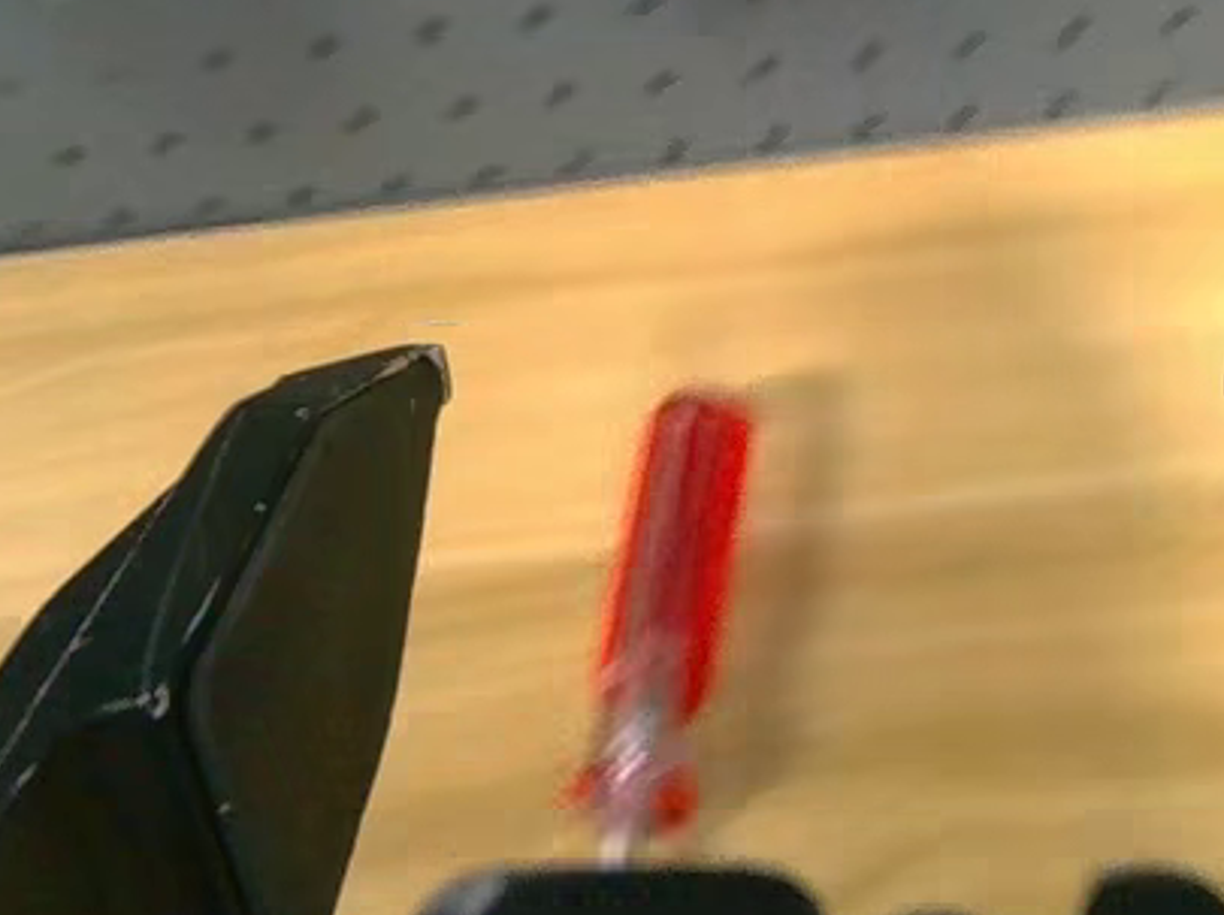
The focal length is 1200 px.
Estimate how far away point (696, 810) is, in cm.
19.8
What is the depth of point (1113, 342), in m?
0.251
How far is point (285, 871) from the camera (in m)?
0.070
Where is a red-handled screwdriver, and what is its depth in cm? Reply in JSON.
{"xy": [660, 611], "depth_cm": 21.2}
